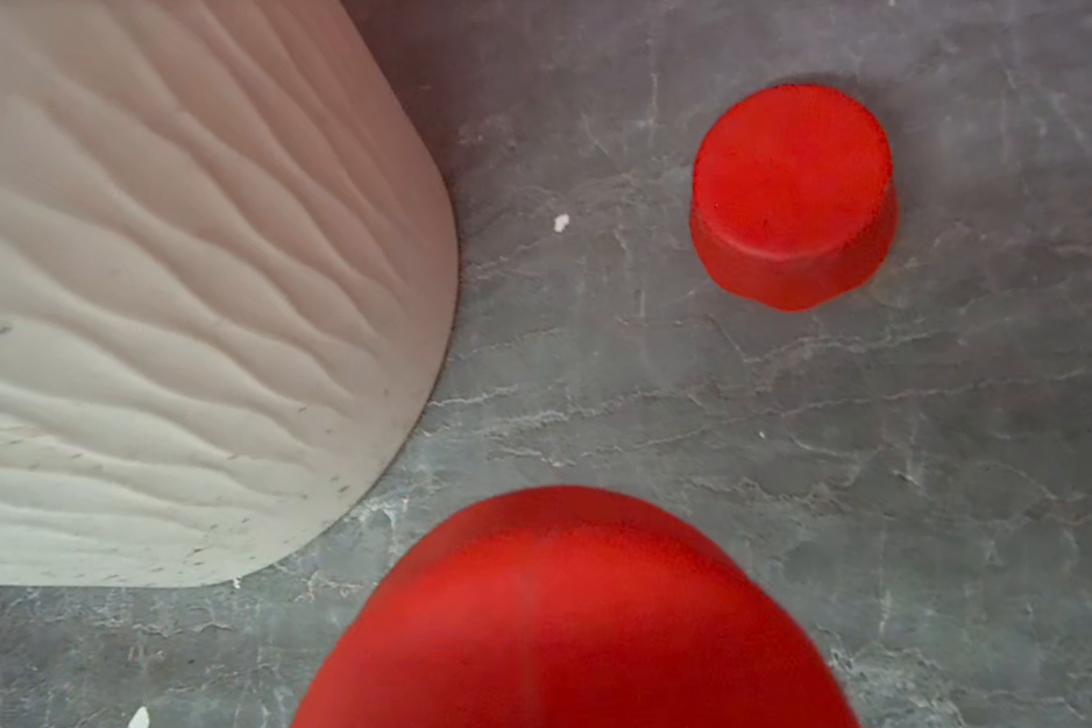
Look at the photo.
will need to grip the red cap @ column 791, row 167, how wide is it
Roughly is fine.

About 63 mm, judging by the image.

